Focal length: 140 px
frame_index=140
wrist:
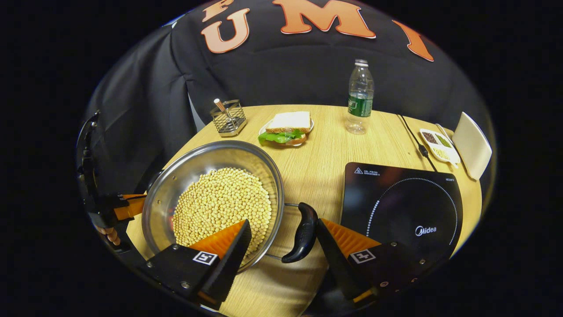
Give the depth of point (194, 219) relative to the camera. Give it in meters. Approx. 0.194 m.
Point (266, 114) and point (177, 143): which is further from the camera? Point (177, 143).
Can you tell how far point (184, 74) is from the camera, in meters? Approx. 0.510 m.
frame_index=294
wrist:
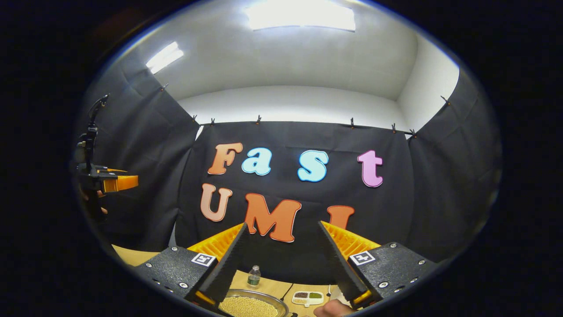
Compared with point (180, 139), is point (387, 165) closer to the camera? Yes.
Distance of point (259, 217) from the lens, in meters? Approx. 0.833 m.
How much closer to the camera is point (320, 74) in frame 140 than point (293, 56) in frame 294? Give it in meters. 1.260 m.
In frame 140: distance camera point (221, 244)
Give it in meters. Approx. 0.088 m.
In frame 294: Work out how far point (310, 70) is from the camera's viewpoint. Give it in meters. Approx. 1.988 m.
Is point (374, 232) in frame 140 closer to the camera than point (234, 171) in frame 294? Yes.
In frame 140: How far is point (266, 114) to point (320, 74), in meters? Approx. 0.295 m.
